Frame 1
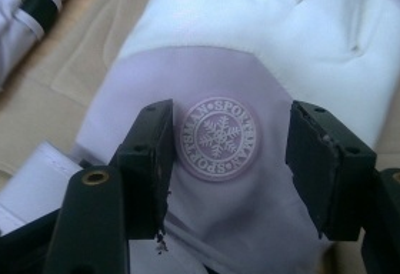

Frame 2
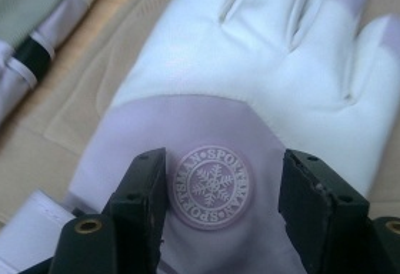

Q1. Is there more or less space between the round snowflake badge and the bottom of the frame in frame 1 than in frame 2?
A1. more

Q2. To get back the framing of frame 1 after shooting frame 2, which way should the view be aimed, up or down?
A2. down

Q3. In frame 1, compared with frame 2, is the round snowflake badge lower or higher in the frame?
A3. higher

